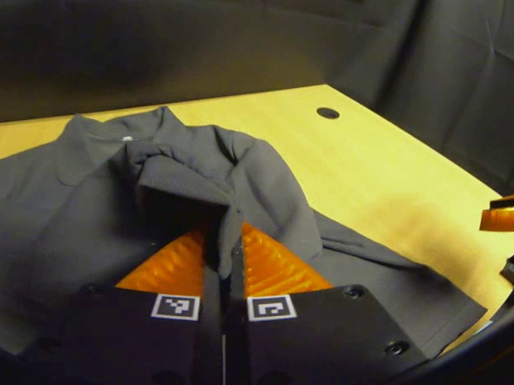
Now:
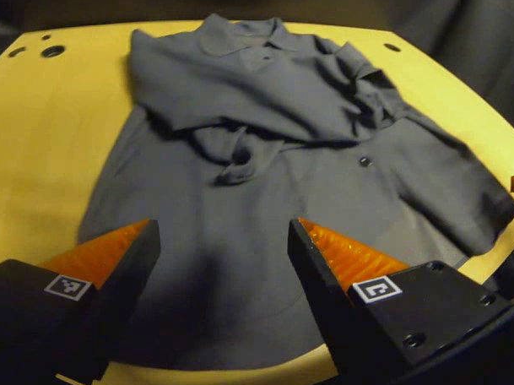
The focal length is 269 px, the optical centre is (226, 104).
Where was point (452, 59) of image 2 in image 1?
[401, 108]
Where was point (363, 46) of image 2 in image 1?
[288, 124]
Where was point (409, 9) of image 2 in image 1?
[347, 56]
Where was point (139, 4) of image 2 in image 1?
[0, 103]
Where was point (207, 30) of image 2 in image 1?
[66, 142]
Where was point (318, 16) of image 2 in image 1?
[231, 86]
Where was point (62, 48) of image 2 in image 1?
out of view
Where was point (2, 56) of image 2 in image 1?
out of view
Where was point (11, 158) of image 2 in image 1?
out of view
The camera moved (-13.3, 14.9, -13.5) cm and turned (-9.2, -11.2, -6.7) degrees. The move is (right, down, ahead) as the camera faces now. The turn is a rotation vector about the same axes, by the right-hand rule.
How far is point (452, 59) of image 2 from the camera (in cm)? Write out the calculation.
Same point in image 1: (401, 108)
Lens distortion: too large to triangulate
Estimated depth ≈ 69.2 cm
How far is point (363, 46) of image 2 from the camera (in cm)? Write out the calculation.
Same point in image 1: (288, 124)
Lens distortion: too large to triangulate
Estimated depth ≈ 59.6 cm
